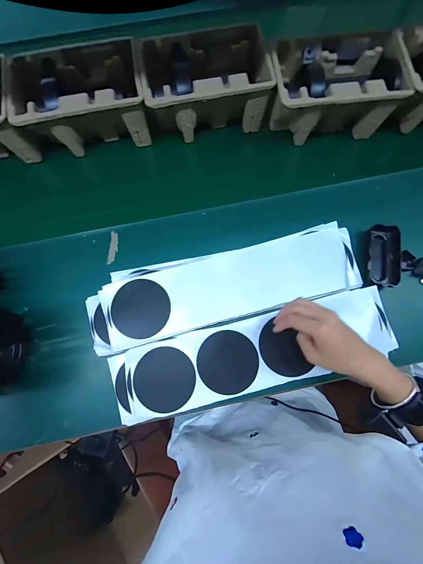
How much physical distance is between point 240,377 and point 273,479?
153 millimetres

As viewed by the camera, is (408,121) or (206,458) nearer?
(206,458)

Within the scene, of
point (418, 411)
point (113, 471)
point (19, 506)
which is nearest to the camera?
point (418, 411)

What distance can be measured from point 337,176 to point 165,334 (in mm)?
534

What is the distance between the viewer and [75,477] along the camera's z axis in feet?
2.486

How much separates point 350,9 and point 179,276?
0.979m

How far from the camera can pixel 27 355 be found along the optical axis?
16.62 inches

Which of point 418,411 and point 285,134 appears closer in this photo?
point 418,411

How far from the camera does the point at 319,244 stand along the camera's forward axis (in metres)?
0.430

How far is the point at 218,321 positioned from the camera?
1.331ft

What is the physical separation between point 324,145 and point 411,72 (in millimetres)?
158

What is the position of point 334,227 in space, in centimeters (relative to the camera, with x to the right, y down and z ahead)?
(21.2, -9.2, 43.1)

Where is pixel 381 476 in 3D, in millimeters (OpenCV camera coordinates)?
(148, 170, 213)

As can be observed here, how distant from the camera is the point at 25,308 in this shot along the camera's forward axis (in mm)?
445

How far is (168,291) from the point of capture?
409mm

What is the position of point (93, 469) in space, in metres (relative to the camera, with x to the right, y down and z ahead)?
(-0.414, 0.660, 0.868)

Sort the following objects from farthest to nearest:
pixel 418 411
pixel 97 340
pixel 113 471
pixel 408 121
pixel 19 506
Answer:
pixel 113 471
pixel 19 506
pixel 408 121
pixel 97 340
pixel 418 411

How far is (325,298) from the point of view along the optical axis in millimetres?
431

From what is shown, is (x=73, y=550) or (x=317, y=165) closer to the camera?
(x=317, y=165)

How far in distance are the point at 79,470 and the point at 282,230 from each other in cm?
94.4

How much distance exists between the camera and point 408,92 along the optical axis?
42.1 cm

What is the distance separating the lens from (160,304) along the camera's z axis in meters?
0.407

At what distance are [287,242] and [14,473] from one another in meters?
1.099
